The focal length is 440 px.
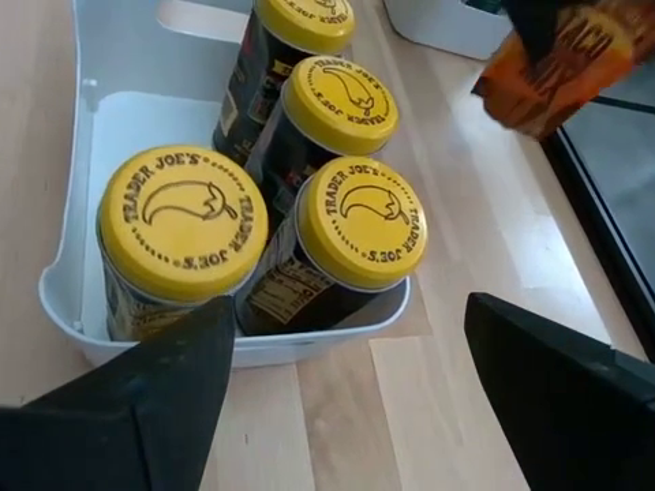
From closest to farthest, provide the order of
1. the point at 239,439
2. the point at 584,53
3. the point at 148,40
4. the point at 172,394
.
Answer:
the point at 172,394
the point at 239,439
the point at 148,40
the point at 584,53

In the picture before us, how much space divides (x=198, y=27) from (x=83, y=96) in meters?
0.15

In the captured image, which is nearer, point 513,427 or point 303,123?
point 513,427

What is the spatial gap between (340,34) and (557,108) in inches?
7.83

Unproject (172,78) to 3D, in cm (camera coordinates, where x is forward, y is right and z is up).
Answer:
(27.2, -9.7, 10.5)

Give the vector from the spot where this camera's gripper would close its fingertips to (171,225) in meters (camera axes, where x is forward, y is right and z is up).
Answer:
(0.015, -0.050, 0.024)

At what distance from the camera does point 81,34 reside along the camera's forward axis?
0.688ft

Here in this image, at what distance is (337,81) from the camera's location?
0.18 m

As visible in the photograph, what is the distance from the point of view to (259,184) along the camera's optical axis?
208 millimetres

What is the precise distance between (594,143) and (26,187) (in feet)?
8.54

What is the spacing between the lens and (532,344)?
0.08 metres

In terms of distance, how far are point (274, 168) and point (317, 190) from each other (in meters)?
0.05

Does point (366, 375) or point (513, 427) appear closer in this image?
point (513, 427)

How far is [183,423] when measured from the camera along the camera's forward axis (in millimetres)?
69

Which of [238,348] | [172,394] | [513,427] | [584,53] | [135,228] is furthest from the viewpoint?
[584,53]

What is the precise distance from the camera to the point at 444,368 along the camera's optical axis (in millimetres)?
274

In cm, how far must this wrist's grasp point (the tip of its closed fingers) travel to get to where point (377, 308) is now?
6.9

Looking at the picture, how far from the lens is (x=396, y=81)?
0.40m

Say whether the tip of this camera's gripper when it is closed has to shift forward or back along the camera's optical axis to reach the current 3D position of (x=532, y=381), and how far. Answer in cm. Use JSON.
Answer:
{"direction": "back", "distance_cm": 3.1}

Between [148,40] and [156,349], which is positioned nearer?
[156,349]

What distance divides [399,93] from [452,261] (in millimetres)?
165

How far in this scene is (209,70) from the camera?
0.27 metres

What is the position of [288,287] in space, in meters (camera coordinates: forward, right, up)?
(0.175, -0.016, -0.016)

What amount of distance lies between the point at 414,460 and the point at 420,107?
0.29 meters

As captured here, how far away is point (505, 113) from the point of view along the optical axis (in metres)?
0.34

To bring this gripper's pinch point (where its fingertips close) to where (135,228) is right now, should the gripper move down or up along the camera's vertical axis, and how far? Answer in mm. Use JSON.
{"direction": "up", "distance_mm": 23}

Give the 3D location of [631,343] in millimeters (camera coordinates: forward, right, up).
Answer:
(354, 235, -76)
